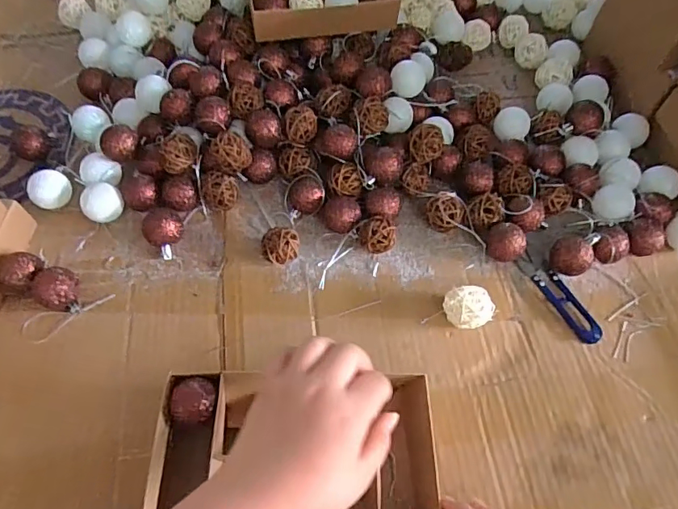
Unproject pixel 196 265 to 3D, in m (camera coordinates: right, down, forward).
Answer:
(-0.139, 0.011, 0.488)

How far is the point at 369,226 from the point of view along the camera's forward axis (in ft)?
1.575

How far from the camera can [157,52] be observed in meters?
0.602

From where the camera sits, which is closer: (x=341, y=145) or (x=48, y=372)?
(x=48, y=372)

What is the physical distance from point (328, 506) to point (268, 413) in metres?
0.064

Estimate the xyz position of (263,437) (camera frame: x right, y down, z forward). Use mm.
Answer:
(-45, 109, 299)

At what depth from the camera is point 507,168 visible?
51.9 cm

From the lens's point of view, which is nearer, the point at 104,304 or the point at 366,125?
the point at 104,304

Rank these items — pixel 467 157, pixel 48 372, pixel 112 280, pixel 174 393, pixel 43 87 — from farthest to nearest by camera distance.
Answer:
pixel 43 87 > pixel 467 157 > pixel 112 280 > pixel 48 372 > pixel 174 393

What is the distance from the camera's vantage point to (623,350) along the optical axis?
0.456m

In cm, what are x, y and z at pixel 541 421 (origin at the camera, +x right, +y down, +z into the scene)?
(17.0, 14.0, 42.0)

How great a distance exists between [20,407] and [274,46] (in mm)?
441

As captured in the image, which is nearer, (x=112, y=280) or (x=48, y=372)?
(x=48, y=372)

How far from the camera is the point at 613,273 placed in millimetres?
496

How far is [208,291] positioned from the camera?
475mm

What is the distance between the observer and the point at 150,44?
23.54 inches

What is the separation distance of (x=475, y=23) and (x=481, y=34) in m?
0.015

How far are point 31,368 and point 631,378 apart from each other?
52.7 cm

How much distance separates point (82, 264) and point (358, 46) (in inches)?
14.82

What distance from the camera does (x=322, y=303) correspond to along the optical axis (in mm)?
470

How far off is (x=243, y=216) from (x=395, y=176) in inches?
6.31

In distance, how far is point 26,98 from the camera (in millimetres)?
595

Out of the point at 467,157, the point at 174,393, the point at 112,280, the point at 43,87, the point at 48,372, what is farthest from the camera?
the point at 43,87
